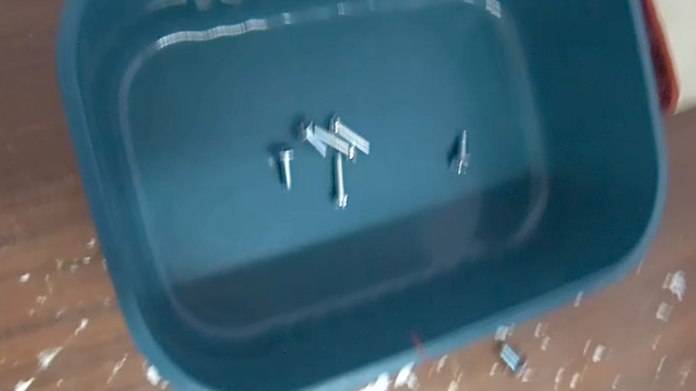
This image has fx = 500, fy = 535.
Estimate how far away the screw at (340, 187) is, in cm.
23.1
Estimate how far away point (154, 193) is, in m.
0.224
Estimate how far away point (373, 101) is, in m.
0.255
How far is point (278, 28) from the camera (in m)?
0.240
